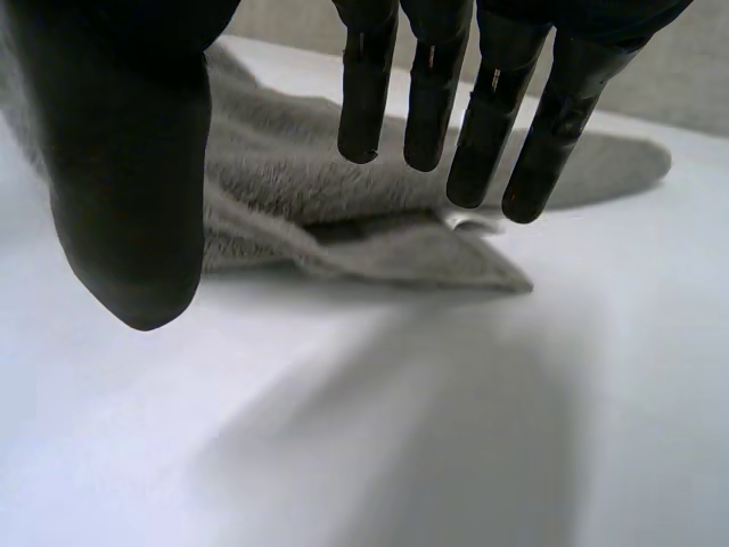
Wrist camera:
[request] Estimate the real-world distance between point (623, 72) and point (694, 25).
[A] 0.041 m
[B] 0.079 m
[reply] [B] 0.079 m
[request] Estimate the real-world distance between point (278, 67) and point (696, 47).
[A] 0.243 m
[B] 0.364 m
[C] 0.819 m
[D] 0.546 m
[reply] [D] 0.546 m
[request] Estimate the real-world distance between point (261, 47) and point (300, 47).
[A] 0.044 m
[B] 0.071 m
[C] 0.114 m
[reply] [B] 0.071 m
[request] depth of point (623, 72)
[A] 0.572 m
[B] 0.283 m
[reply] [A] 0.572 m
[request] Depth reading at point (300, 47)?
[A] 0.834 m
[B] 1.392 m
[reply] [A] 0.834 m
